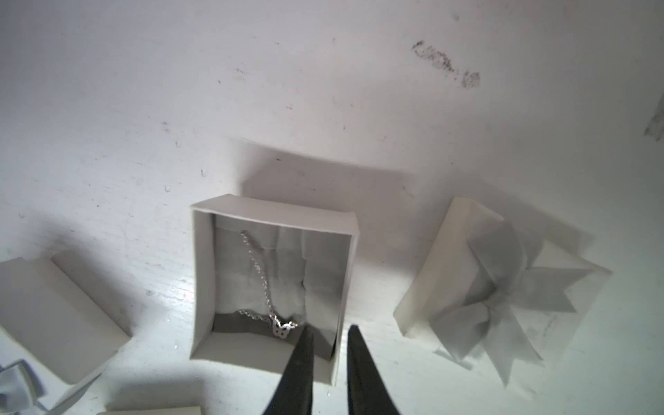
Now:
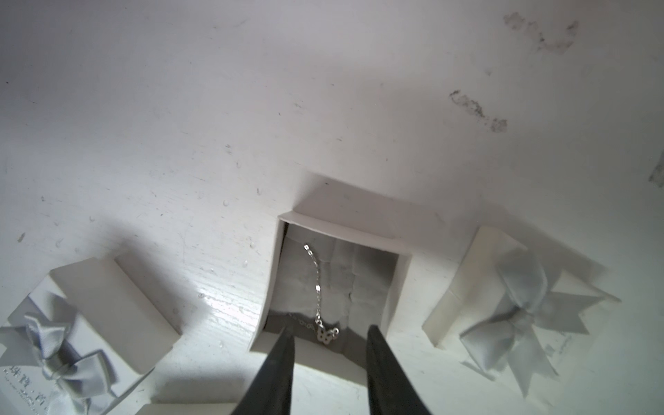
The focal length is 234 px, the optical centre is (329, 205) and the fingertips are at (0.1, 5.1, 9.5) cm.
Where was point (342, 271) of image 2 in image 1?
[290, 258]
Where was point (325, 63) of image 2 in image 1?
[268, 19]
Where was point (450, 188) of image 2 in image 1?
[417, 156]
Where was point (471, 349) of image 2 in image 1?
[443, 337]
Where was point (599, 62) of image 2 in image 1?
out of view
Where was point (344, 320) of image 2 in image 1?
[300, 311]
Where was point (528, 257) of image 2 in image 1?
[507, 230]
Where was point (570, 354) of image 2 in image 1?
[556, 336]
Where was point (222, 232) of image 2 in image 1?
[166, 221]
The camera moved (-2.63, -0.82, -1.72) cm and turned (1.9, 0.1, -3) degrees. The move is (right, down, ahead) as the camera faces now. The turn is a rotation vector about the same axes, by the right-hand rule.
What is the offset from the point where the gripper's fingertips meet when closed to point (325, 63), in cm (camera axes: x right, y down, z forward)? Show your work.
In image 1: (268, 19)
Lens distortion: small
Without the rotation = (268, 19) rotated by (-1.9, -0.1, 3) degrees = (278, 28)
Disparity in x = 278 - 325 = -47 px
Pixels from centre = 278 - 329 = -51 px
Depth = (focal length * move right - pixels from centre * move ahead) / disparity = (234 * (-2.63) - (-51) * (-1.72)) / (-47) = (-615.42 - 87.72) / (-47) = -703.14 / (-47) = 15.0 cm
Right of the camera ~ -0.3 cm
Down from the camera ~ -8.5 cm
Offset = (right, down, depth) - fingertips = (-0.3, -8.5, 15.0) - (0.1, 5.1, 9.5) = (-0.4, -13.6, 5.5) cm
If I closed now, would that point be between the fingertips? no
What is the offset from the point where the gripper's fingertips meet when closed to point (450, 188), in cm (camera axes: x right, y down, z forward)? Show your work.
In image 1: (417, 156)
Lens distortion: small
Without the rotation = (417, 156) rotated by (-1.9, -0.1, 3) degrees = (418, 169)
Disparity in x = 418 - 450 = -32 px
Pixels from centre = 418 - 329 = 89 px
Depth = (focal length * move right - pixels from centre * move ahead) / disparity = (234 * (-2.63) - 89 * (-1.72)) / (-32) = (-615.42 - (-153.08)) / (-32) = -462.34 / (-32) = 14.4 cm
Right of the camera ~ 7.4 cm
Down from the camera ~ -0.9 cm
Offset = (right, down, depth) - fingertips = (7.4, -0.9, 14.4) - (0.1, 5.1, 9.5) = (7.3, -6.0, 4.9) cm
If I closed now, would that point be between the fingertips? no
